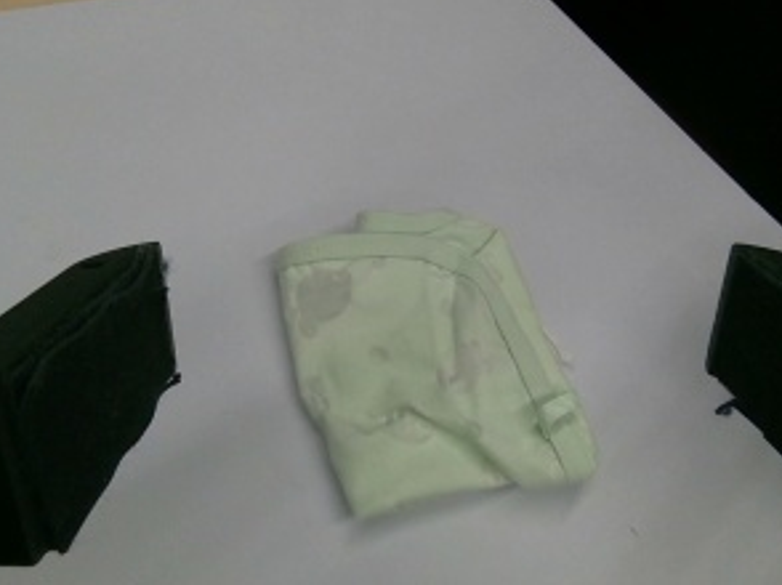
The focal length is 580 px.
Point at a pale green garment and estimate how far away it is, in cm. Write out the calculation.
Pixel: (440, 402)
Opposite edges: (362, 217), (478, 488)
Apparent size = √((478 - 362)² + (488 - 217)²) = 295 px
True size ≈ 12.7 cm
Depth = focal length × true size / apparent size = 580 × 12.7 / 295 = 25.0 cm
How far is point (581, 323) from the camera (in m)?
0.31
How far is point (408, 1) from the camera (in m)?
0.41
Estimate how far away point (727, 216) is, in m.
0.40
